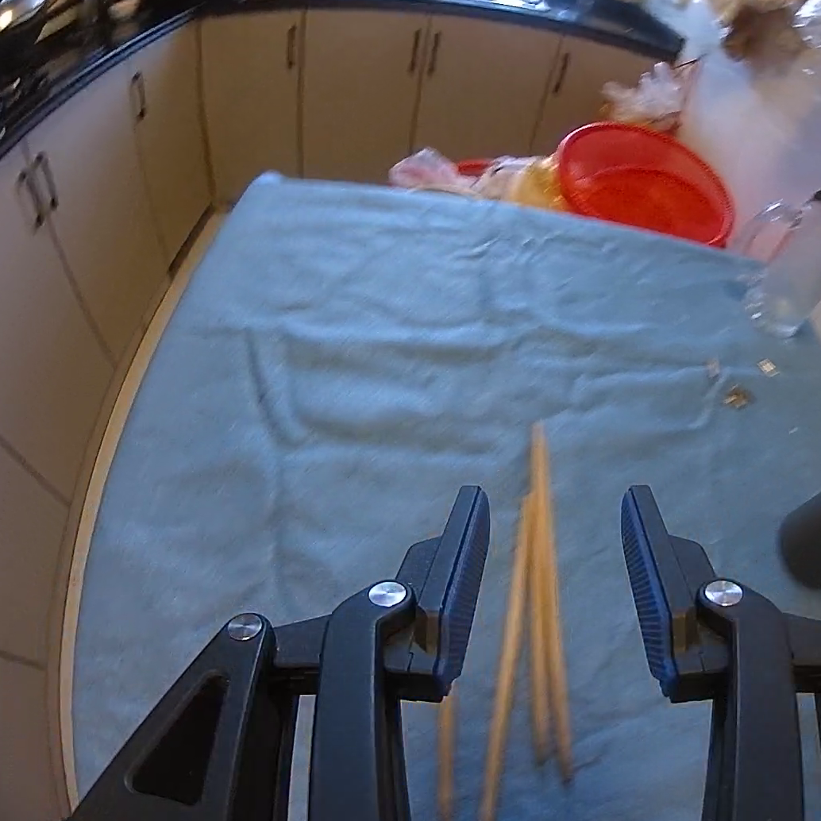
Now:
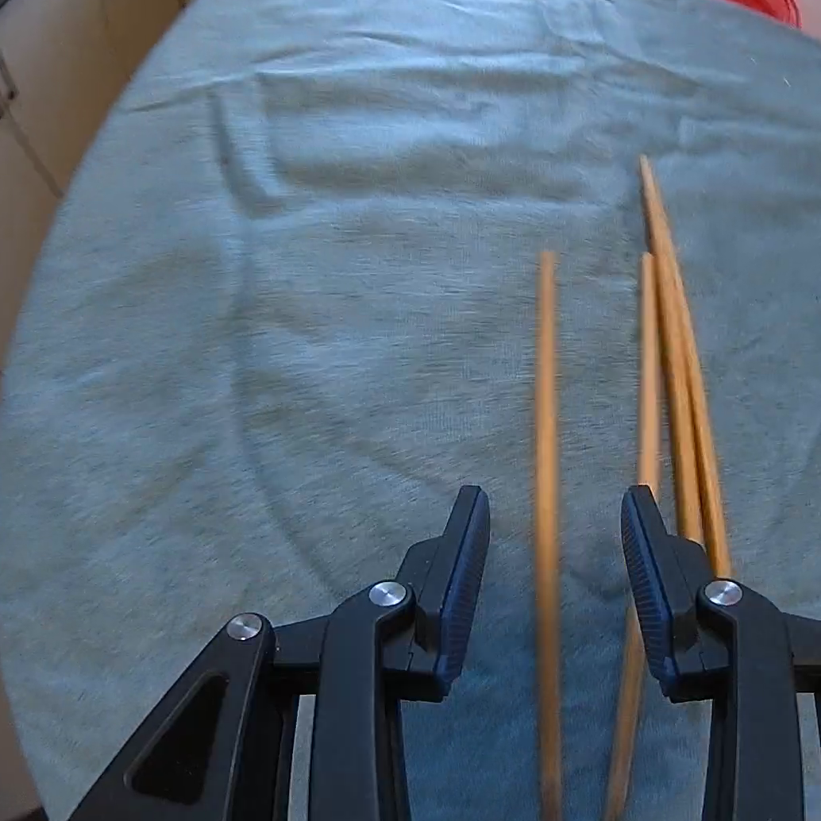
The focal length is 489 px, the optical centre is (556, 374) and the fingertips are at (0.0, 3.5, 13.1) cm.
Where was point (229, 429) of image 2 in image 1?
[271, 581]
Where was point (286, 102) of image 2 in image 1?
[301, 357]
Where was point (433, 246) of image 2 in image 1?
[394, 485]
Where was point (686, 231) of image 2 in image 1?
[561, 475]
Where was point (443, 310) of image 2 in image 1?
[399, 527]
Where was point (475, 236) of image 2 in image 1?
[420, 480]
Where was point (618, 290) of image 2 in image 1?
[507, 518]
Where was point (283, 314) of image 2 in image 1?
[304, 517]
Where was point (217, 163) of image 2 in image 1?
[255, 399]
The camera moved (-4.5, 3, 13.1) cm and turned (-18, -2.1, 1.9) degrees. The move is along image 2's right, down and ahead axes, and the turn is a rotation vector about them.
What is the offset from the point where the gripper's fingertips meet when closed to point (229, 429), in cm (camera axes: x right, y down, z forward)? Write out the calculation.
Same point in image 1: (271, 581)
Lens distortion: too large to triangulate
Depth by eye ~ 14.3 cm
Right of the camera ~ -11.5 cm
Down from the camera ~ 1.9 cm
Offset = (right, down, depth) - fingertips = (-11.5, 1.9, 14.3) - (0.0, 3.5, 13.1) = (-11.5, -1.6, 1.2) cm
Between the fingers? no
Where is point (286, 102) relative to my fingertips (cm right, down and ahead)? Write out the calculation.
Same point in image 1: (301, 357)
Lens distortion: too large to triangulate
Depth by eye ~ 19.8 cm
Right of the camera ~ -14.1 cm
Down from the camera ~ -14.3 cm
Offset = (right, down, depth) - fingertips = (-14.1, -14.3, 19.8) - (0.0, 3.5, 13.1) = (-14.1, -17.8, 6.7) cm
Between the fingers? no
